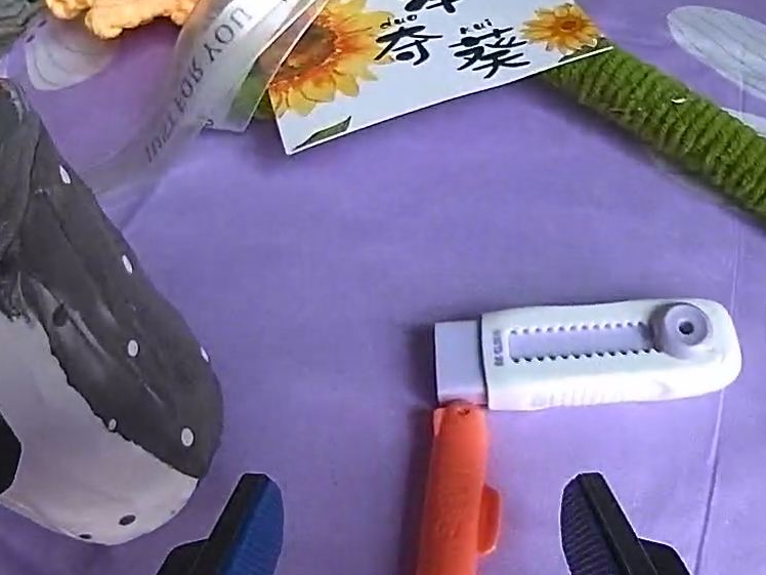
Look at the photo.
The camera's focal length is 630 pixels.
**Find a white slider eraser and give the pixel.**
column 592, row 356

**Say the depth of the small orange plastic fish-shaped cutter.**
Approximately 5.1 inches.

